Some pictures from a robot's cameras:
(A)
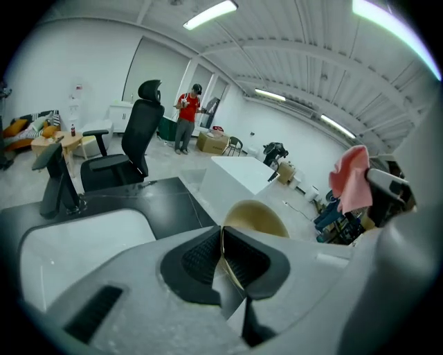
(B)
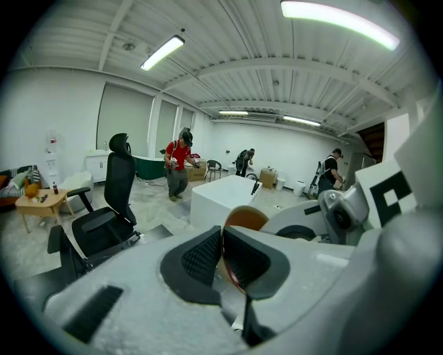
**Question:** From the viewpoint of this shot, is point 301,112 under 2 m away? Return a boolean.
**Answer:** False

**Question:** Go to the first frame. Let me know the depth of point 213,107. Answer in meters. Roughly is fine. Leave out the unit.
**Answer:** 4.0

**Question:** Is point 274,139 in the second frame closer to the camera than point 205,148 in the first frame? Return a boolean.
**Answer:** False

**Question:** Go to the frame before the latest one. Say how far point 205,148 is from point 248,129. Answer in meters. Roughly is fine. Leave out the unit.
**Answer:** 2.8

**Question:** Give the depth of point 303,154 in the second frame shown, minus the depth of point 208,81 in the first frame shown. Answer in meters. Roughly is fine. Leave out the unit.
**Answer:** 0.5

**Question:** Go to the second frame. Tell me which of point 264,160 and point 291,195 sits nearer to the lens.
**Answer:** point 291,195

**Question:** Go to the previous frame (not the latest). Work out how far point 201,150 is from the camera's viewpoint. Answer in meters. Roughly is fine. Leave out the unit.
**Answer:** 3.0

